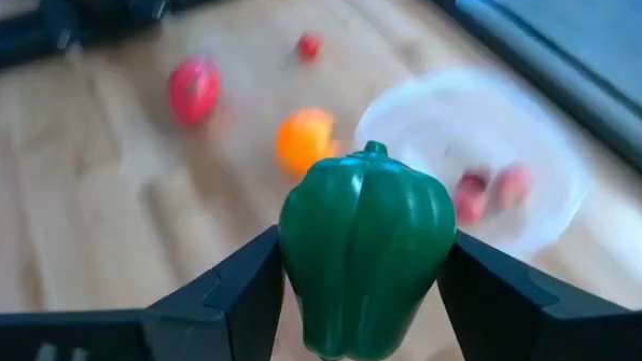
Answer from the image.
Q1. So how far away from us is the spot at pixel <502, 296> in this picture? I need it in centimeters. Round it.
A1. 7

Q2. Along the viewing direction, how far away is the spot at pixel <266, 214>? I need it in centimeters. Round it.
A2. 31

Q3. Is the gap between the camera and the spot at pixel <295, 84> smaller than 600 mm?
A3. Yes.

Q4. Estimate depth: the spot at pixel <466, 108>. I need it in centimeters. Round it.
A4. 37

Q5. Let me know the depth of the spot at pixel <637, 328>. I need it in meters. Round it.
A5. 0.04

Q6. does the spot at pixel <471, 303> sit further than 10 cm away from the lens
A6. No.

